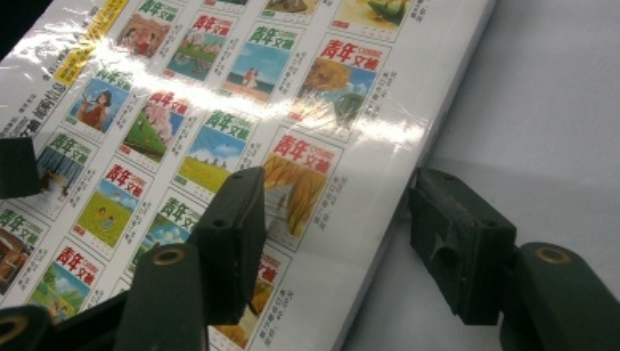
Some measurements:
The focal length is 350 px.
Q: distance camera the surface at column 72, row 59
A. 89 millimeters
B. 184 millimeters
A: B
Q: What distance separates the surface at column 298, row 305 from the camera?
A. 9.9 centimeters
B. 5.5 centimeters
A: A
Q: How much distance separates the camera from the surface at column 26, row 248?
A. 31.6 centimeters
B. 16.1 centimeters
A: B
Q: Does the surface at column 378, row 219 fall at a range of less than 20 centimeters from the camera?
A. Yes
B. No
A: A
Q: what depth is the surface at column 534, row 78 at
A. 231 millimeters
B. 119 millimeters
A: B
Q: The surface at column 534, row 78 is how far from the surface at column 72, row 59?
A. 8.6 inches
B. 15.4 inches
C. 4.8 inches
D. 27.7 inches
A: A
